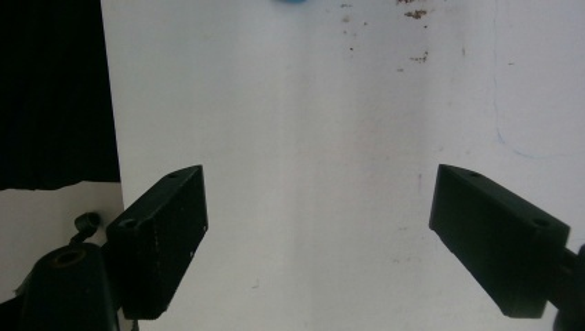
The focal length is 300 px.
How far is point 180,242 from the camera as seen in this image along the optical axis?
8.1 cm

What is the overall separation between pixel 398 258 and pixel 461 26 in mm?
189

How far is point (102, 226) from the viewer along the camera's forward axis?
856mm

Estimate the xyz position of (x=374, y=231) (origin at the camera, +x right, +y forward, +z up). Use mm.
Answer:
(67, 243, -53)

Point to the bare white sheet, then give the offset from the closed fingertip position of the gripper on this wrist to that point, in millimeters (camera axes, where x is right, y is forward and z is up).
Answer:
(311, 138), offset (6, 123, 27)

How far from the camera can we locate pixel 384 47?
9.04 inches

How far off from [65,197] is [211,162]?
2.820ft

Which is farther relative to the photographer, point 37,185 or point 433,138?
point 37,185

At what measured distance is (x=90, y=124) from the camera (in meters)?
0.323

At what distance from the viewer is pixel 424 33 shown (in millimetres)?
229

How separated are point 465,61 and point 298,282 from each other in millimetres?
220

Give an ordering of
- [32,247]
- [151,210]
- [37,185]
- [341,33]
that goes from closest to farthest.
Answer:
[151,210], [341,33], [37,185], [32,247]

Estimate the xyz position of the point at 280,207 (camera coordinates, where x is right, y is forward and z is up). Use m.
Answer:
(-0.009, 0.240, -0.034)

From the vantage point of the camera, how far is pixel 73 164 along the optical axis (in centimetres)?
33.9

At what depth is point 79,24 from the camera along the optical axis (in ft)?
0.994

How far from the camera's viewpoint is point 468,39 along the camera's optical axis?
0.230 metres

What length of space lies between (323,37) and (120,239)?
20.9 cm

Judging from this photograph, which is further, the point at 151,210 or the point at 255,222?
the point at 255,222
